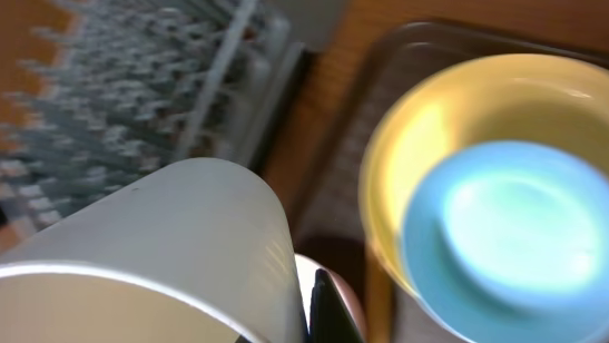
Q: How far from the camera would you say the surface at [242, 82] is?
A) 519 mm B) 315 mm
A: B
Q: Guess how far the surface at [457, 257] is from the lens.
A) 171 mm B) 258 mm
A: B
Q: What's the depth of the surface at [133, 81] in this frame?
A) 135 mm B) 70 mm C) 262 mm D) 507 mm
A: D
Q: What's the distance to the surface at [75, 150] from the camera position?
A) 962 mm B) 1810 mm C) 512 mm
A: C
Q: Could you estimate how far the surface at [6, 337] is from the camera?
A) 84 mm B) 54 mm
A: A
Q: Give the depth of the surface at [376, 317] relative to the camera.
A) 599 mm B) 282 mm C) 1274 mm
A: B
